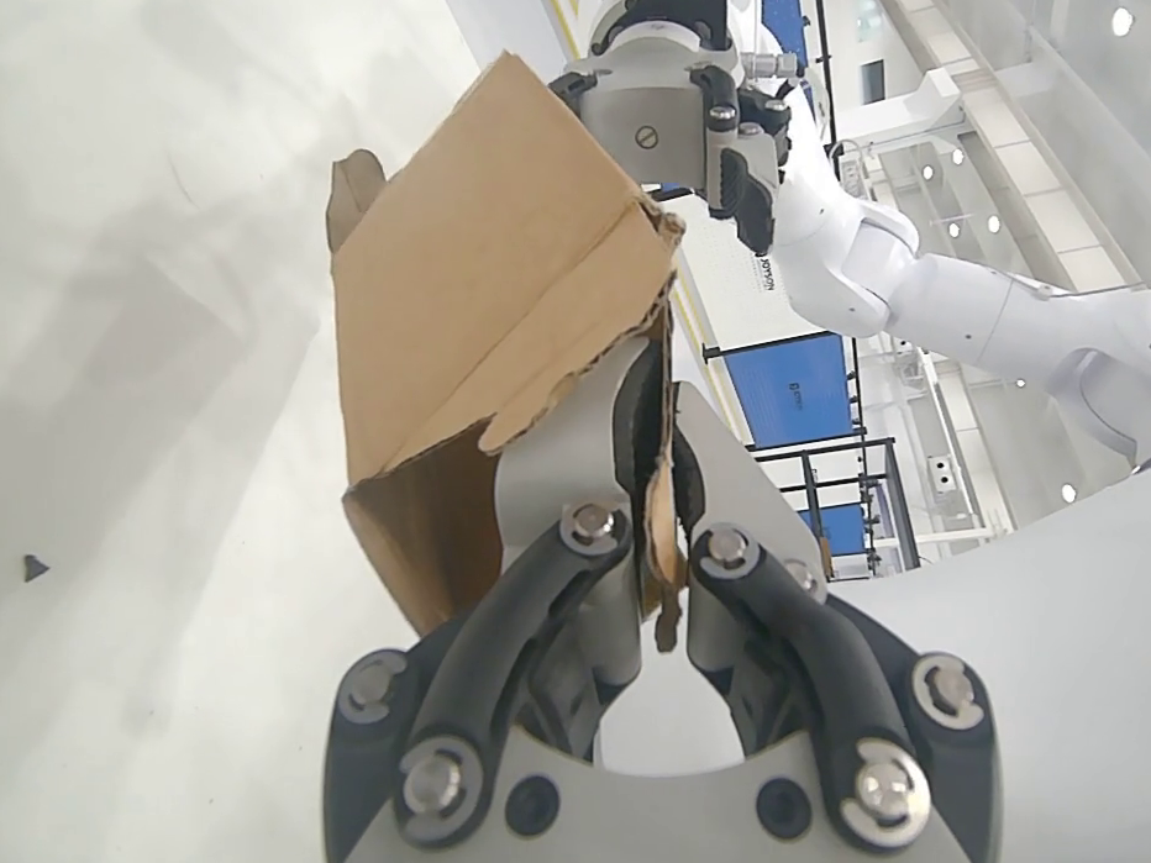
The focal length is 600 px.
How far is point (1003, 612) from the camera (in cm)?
39.6
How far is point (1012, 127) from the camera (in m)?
5.26
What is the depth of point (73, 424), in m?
0.19
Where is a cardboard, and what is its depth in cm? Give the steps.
Location: (509, 256)
Edge pixels: (345, 442), (620, 171)
Apparent span = sqrt((620 - 345)^2 + (442 - 171)^2) = 386 px
Actual span: about 7.5 cm
Depth = focal length * actual span / apparent span = 600 * 7.5 / 386 = 11.7 cm
